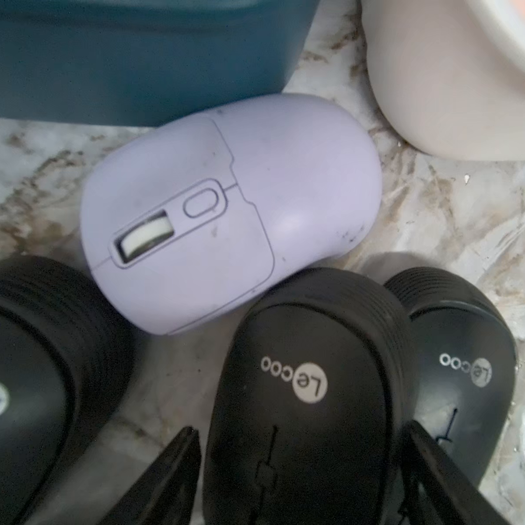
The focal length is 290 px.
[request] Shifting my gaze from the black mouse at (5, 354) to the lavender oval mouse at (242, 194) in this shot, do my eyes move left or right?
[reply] Right
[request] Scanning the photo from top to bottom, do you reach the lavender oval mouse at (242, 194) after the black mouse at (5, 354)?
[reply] No
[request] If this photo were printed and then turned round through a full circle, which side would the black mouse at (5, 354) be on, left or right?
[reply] Left
